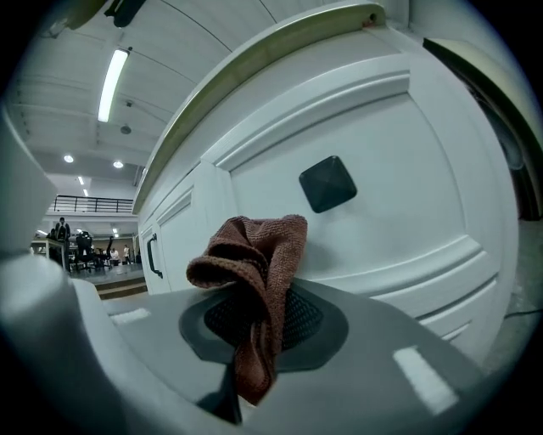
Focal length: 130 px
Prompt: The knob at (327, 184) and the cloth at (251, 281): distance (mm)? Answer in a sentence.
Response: The distance is about 77 millimeters.

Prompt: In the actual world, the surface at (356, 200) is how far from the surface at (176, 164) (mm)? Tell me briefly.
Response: Estimated: 321 millimeters.

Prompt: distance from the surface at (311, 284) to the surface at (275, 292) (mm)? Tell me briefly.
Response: Straight line: 27 millimeters.

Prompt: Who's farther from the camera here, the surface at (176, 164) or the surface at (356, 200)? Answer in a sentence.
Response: The surface at (176, 164), it's more distant.

